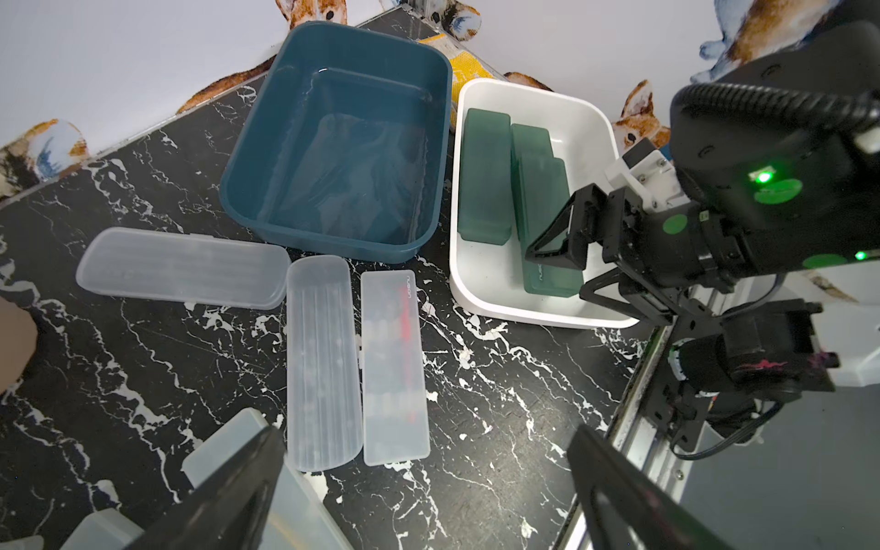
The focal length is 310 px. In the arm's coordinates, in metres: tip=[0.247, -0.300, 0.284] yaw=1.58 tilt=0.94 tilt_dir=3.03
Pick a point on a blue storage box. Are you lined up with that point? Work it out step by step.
Blue storage box: at (333, 167)
Where the gripper would land if lowered vertically: (390, 435)
Gap right in the picture ≈ -0.101 m
Gap up in the picture ≈ 0.327 m
Picture right, in the arm's axes = (cos(yaw), sin(yaw)) = (cos(1.58), sin(1.58)) = (-0.009, 1.000)
Picture up, in the arm's axes = (-sin(yaw), cos(yaw)) = (-1.000, -0.009)
Move = gap right × picture right + gap up × picture up = -0.101 × (-0.009, 1.000) + 0.327 × (-1.000, -0.009) = (-0.326, -0.104) m
New position = tip + move = (0.247, -0.300) + (-0.326, -0.104) = (-0.079, -0.404) m
Distance to move = √((-0.326)² + (-0.104)²) = 0.342 m
Lined up (within 0.02 m)? 0.342 ≥ 0.02, so no
